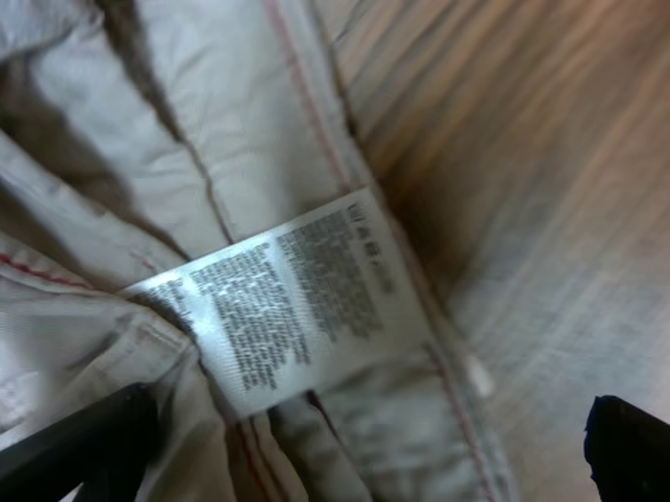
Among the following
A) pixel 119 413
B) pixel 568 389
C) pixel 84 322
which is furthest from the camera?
pixel 568 389

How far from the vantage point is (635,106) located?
0.357 feet

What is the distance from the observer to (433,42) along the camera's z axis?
11.0 centimetres

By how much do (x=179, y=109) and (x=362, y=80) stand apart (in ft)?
0.148

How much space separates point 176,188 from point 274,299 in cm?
3.6

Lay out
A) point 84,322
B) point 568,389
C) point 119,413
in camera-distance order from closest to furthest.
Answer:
point 119,413, point 84,322, point 568,389

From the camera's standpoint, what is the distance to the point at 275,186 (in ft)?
0.373

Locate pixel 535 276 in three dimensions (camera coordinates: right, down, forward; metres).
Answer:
(0.057, 0.007, 0.124)

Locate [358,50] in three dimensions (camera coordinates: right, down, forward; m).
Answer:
(0.006, -0.050, 0.112)

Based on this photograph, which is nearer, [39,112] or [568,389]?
[39,112]

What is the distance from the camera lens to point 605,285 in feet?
0.401

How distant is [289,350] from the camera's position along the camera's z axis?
117 mm

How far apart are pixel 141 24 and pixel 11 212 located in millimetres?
53

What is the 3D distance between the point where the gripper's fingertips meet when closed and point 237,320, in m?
0.041

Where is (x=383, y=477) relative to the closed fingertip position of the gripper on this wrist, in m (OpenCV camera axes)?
(0.006, 0.030, 0.033)

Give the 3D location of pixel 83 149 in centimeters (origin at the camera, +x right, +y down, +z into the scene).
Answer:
(-5.9, -2.4, 11.2)

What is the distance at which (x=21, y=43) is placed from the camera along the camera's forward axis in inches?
4.07

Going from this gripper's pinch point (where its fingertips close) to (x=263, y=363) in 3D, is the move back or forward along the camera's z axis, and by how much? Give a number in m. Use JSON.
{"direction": "forward", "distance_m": 0.021}

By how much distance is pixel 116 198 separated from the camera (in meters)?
0.114

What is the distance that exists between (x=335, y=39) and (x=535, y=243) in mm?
75

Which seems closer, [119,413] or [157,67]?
[119,413]

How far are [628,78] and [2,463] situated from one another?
0.476 ft

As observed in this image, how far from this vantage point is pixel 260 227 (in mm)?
114

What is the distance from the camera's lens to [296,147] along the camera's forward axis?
0.375 feet

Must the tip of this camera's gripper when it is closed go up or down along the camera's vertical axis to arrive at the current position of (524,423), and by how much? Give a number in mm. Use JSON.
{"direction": "down", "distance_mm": 20}

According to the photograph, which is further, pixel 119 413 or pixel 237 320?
pixel 237 320
